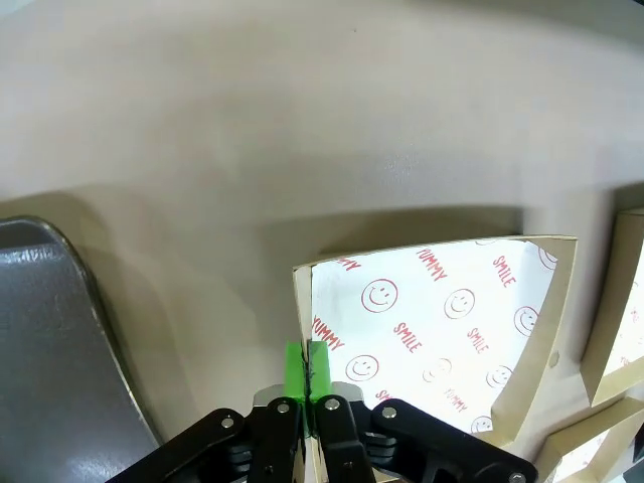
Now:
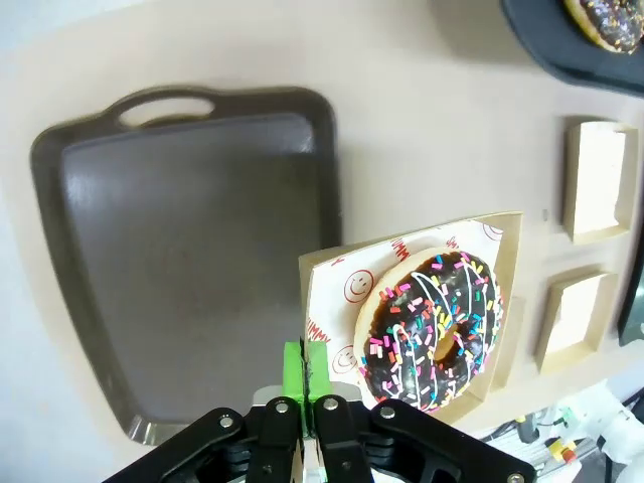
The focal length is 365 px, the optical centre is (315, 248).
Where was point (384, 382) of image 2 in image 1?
out of view
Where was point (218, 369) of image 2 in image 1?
out of view
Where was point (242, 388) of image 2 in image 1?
out of view
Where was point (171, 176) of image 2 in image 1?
out of view
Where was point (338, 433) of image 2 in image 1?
on the gripper
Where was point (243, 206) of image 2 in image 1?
[37, 372]
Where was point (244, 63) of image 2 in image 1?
out of view
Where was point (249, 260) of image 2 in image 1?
[69, 429]
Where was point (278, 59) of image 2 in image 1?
[22, 148]
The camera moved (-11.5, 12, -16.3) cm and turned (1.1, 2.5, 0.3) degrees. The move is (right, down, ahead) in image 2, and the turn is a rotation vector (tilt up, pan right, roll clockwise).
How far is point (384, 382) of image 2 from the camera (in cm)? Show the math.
In image 1: out of view, so can't triangulate
Estimated depth ≈ 16.8 cm
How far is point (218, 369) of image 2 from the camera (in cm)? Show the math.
In image 1: out of view, so can't triangulate
Estimated depth ≈ 38.4 cm
